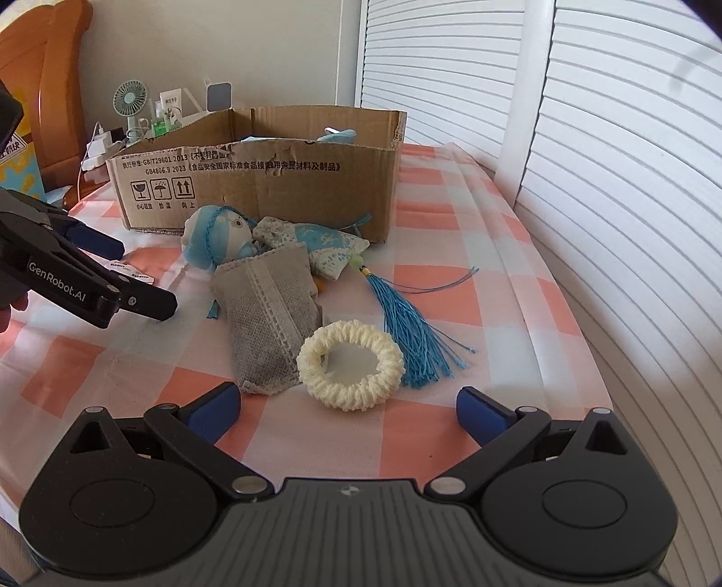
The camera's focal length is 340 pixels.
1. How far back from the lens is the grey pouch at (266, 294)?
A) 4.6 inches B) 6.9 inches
B
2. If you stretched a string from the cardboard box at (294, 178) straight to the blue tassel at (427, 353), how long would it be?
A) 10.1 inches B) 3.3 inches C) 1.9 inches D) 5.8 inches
D
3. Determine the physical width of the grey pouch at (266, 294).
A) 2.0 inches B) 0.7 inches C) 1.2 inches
A
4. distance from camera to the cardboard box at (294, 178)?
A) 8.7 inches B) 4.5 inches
A
